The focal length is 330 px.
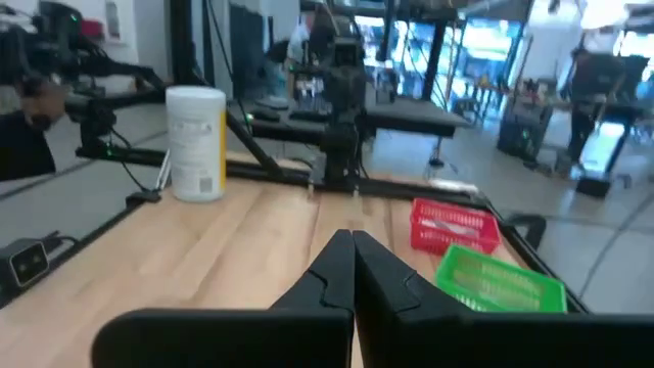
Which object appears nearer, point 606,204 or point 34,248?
point 34,248

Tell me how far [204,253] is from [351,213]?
30.6 cm

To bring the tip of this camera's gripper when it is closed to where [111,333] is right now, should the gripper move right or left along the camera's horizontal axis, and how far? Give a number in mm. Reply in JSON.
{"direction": "left", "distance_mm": 32}

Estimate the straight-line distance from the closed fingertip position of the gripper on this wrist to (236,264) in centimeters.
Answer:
42.5

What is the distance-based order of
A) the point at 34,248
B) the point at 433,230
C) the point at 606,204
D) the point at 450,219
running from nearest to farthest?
1. the point at 34,248
2. the point at 433,230
3. the point at 450,219
4. the point at 606,204

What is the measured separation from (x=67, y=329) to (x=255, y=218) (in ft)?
1.068

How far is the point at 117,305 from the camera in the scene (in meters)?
0.397

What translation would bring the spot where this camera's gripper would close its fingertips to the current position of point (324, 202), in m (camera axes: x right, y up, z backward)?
(-0.013, -0.019, -0.620)

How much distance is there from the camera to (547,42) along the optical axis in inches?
160.57

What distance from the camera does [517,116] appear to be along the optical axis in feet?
14.422

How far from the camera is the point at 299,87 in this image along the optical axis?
2.001ft

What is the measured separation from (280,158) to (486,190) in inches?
115.19

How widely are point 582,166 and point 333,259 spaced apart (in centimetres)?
489.6

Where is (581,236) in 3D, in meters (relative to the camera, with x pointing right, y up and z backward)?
(2.028, -0.403, -2.602)

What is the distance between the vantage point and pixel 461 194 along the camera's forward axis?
0.826 metres

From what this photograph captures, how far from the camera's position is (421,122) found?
1106 mm

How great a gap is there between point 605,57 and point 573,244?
7.975ft

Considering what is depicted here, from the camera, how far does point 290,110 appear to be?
125.2 cm

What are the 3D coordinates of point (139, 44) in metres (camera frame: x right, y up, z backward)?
(-2.312, 1.755, -4.101)

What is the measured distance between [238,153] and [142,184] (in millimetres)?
246

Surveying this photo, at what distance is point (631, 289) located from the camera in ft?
6.578

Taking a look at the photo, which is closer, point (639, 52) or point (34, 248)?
point (34, 248)

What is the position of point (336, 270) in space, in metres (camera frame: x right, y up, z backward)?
(0.003, -0.019, -0.075)

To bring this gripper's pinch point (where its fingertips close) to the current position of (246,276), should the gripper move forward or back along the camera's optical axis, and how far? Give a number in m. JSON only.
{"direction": "forward", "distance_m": 0.365}

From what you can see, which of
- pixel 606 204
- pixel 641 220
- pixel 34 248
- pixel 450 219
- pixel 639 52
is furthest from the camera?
pixel 639 52

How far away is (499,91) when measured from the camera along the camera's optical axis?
448.0cm
